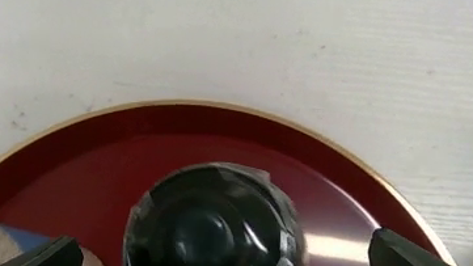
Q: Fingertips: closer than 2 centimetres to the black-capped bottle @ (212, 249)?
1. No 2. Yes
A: 2.
